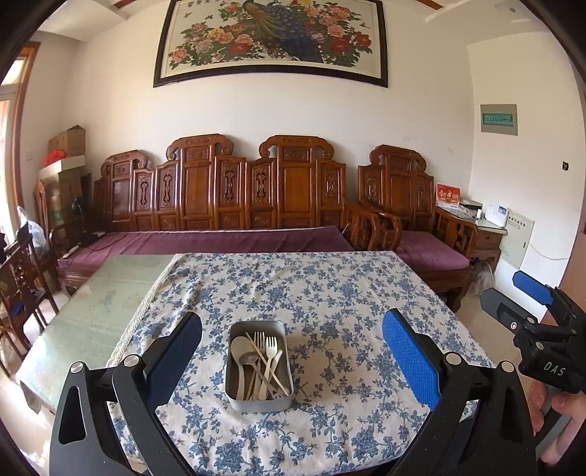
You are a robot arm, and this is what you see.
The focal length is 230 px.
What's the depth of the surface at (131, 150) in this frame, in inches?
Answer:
53.1 in
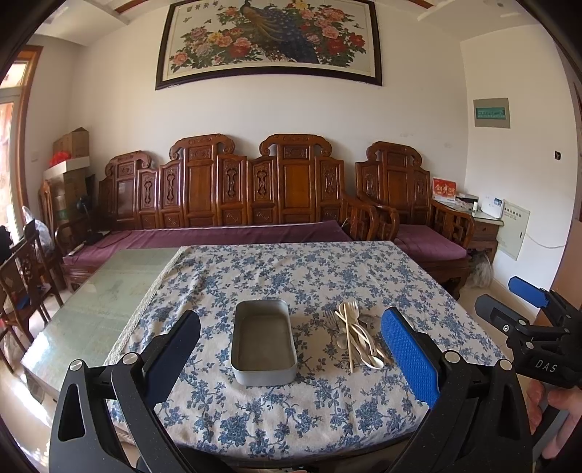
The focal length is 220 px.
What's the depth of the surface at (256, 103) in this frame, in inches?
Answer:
54.9 in
